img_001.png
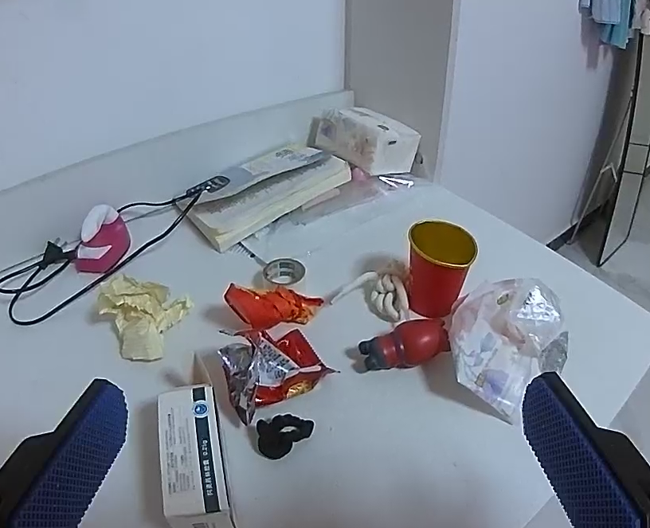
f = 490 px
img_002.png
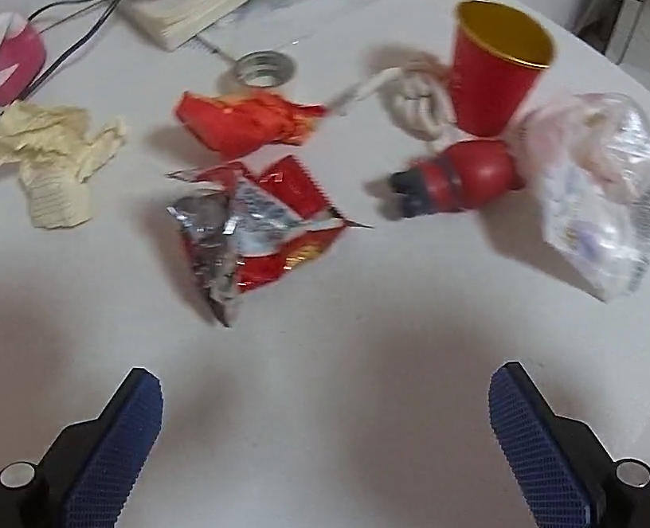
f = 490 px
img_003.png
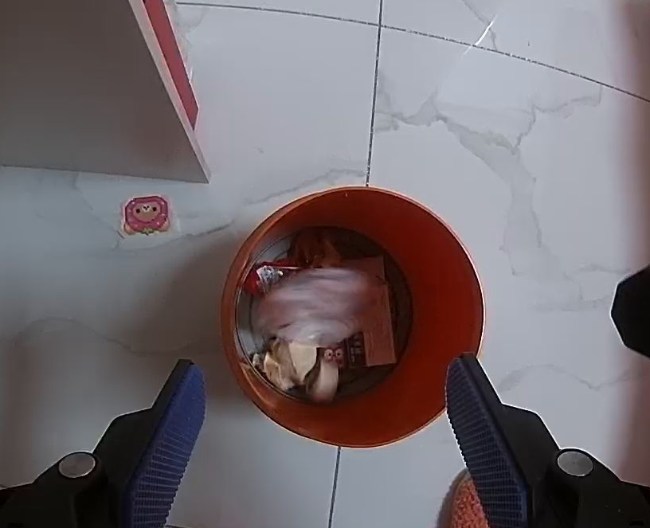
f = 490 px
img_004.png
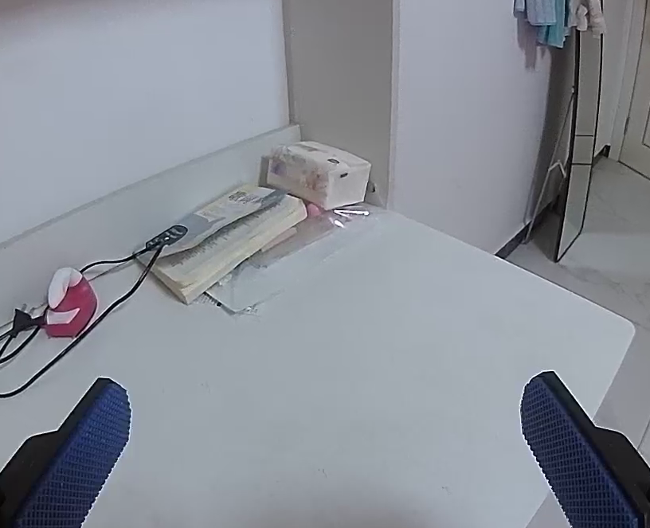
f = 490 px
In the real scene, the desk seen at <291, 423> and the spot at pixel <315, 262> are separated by 25cm, point to point.
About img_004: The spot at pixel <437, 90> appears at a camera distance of 108cm.
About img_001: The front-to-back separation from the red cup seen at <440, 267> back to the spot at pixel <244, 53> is 19cm.
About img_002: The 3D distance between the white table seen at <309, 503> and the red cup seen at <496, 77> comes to 27cm.
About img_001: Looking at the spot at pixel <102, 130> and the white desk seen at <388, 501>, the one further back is the spot at pixel <102, 130>.
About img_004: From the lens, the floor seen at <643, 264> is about 182cm away.
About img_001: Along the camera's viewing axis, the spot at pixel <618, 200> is 159cm out.
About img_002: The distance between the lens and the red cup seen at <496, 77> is 28cm.
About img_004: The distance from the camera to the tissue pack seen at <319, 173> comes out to 66cm.
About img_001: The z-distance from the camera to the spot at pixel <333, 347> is 46cm.
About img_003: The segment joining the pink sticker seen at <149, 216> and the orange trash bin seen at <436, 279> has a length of 39cm.
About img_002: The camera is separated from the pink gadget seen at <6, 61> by 32cm.
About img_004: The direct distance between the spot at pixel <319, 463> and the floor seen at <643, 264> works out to 200cm.
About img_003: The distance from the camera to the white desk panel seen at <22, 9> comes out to 23cm.
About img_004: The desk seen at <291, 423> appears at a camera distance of 43cm.
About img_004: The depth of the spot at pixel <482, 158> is 139cm.
